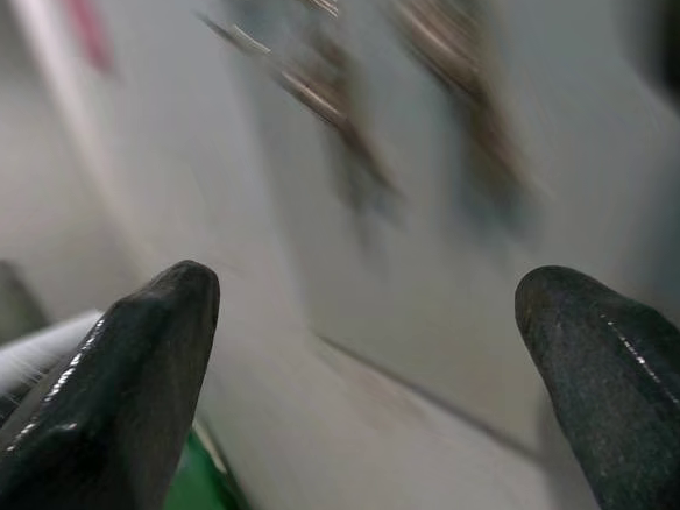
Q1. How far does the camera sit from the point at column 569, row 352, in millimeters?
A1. 82 mm.

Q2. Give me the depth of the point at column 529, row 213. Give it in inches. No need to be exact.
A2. 5 in.

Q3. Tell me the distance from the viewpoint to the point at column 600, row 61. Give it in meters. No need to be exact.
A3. 0.09 m.

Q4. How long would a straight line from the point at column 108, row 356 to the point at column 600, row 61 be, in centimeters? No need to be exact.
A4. 10 cm.

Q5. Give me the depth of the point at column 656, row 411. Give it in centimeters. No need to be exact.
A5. 6 cm.

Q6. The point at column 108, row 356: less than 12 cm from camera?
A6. Yep.

